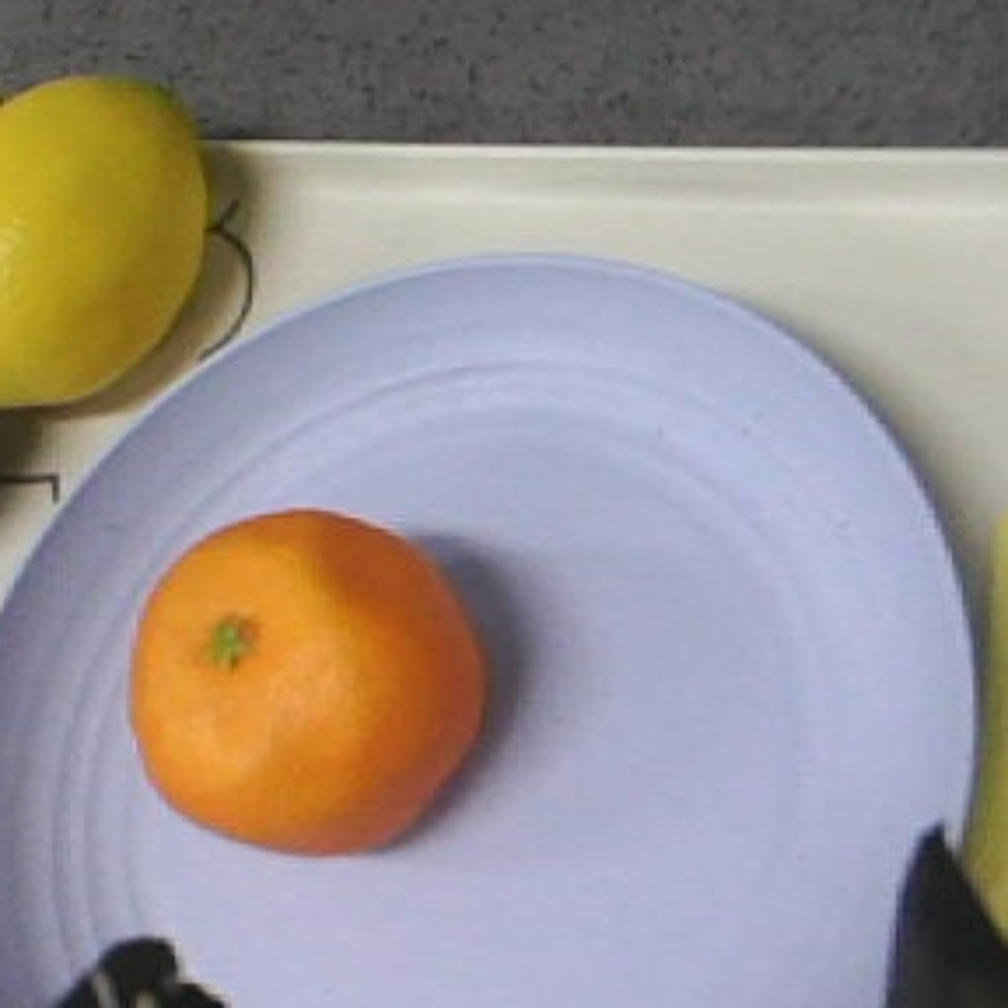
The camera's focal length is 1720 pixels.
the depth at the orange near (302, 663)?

roughly 32.3 centimetres

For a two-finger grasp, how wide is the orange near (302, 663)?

roughly 7.0 centimetres

